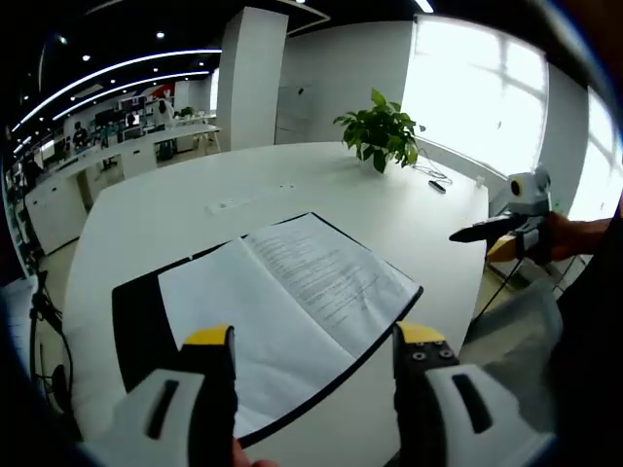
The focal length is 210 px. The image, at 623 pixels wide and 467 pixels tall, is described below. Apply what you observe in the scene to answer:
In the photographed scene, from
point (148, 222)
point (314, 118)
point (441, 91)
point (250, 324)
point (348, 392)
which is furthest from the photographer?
point (314, 118)

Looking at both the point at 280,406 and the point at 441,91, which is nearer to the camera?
the point at 280,406

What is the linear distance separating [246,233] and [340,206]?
26.7 centimetres

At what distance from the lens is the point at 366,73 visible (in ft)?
6.65

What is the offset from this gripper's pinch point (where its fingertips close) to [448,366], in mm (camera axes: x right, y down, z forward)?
(49, -7, -61)

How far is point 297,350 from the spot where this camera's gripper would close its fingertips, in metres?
0.14

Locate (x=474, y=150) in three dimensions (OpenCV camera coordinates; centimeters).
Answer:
(176.3, -91.6, 159.4)

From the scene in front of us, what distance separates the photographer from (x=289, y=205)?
20.95 inches

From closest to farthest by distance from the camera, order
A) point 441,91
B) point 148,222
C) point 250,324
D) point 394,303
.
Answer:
1. point 250,324
2. point 394,303
3. point 148,222
4. point 441,91

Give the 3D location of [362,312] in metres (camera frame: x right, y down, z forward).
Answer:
(0.071, 0.115, 0.277)

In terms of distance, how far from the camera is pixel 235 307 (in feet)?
0.87

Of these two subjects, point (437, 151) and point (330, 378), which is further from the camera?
point (437, 151)

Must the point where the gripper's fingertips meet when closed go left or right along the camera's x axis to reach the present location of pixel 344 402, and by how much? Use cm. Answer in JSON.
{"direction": "right", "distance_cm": 3.2}

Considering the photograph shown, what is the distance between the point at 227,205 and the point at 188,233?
14.0cm

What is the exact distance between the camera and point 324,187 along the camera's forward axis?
0.66 m

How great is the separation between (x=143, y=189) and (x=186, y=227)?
1.328 ft

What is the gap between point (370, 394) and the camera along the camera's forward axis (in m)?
0.18

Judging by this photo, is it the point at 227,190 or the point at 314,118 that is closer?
the point at 227,190

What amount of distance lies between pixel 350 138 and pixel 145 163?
6.697ft

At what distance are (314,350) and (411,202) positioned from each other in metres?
0.60

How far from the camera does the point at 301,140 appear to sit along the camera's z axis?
3.20 m

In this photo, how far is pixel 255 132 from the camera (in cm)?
263.0

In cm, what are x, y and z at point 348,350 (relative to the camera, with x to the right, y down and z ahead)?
(4.3, 14.8, 22.8)

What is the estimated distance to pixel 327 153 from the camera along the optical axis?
3.591 ft

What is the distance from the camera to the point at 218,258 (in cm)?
33.9

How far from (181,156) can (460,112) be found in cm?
490.0

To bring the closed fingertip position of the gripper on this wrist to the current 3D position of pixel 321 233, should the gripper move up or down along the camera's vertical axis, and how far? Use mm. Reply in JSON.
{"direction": "up", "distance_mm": 58}
